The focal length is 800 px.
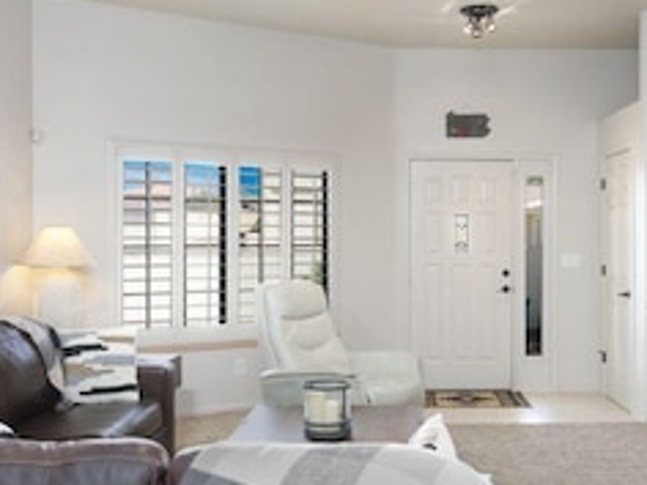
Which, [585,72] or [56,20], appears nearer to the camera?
[56,20]

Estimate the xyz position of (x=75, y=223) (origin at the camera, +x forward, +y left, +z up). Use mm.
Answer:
(5540, 1640, 130)

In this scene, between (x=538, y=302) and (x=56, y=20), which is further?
(x=538, y=302)

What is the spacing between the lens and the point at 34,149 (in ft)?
17.9

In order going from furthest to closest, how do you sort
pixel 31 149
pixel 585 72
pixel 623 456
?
pixel 585 72, pixel 31 149, pixel 623 456

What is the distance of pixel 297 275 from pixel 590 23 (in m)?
2.88

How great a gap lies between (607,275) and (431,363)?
1.61 m

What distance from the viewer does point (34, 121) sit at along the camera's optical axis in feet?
17.9

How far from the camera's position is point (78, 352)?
4.44m

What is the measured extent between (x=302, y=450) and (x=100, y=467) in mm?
357

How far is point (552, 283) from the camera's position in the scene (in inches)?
257

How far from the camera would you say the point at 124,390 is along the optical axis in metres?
4.25

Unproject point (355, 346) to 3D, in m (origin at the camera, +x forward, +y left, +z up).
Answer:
(6.37, -0.27, -0.83)

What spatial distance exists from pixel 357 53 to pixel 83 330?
119 inches

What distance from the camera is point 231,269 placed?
5992 millimetres

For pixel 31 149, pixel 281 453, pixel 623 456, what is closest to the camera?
pixel 281 453

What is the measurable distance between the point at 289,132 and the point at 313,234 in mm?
810

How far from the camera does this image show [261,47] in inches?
239

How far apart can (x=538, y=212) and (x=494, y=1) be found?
81.6 inches

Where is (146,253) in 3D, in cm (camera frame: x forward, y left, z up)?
(577, 122, -8)

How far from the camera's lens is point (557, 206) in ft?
21.4

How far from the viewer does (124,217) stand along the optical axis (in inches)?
225
